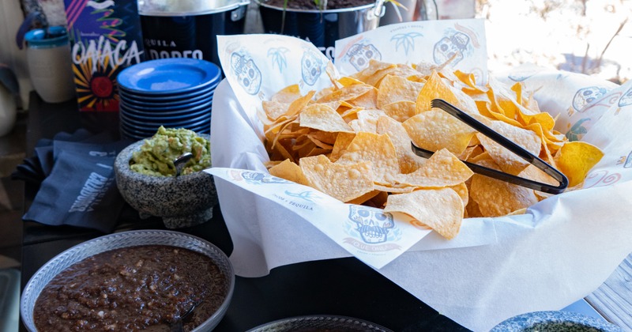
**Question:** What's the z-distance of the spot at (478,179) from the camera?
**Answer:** approximately 41.4 inches

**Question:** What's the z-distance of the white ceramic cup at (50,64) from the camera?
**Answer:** approximately 63.9 inches

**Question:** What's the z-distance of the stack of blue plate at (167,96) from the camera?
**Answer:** approximately 52.5 inches

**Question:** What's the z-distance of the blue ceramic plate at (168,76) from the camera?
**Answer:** approximately 54.8 inches

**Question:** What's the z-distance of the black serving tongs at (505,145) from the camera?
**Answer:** approximately 40.3 inches

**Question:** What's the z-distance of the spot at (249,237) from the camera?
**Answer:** approximately 42.2 inches

